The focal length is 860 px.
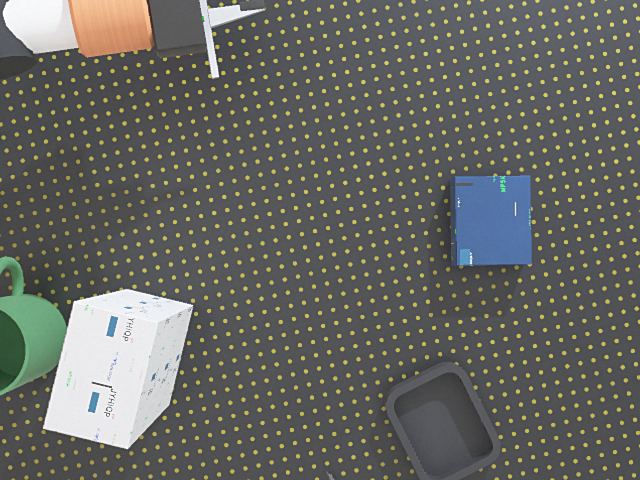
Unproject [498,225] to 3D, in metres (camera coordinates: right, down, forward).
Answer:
(0.165, -0.013, 0.796)

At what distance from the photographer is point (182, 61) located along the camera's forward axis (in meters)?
0.827

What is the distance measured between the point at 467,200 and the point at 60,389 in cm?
39.3

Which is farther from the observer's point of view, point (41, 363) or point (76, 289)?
point (76, 289)

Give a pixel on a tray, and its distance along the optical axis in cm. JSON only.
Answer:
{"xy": [442, 423], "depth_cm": 82.2}

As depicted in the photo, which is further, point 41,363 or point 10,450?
point 10,450

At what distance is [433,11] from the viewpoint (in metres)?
0.828

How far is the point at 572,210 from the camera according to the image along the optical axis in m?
0.827

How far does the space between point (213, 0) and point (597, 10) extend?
37.0 centimetres

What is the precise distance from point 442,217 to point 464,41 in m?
0.171

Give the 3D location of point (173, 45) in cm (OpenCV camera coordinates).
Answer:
(-11.8, -15.6, 69.2)

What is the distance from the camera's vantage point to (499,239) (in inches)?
31.34

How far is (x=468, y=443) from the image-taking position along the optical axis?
822mm

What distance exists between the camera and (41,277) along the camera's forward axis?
82.6 centimetres

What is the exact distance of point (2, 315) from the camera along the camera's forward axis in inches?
32.36

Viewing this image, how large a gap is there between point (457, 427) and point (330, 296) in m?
0.174

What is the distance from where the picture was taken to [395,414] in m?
0.806
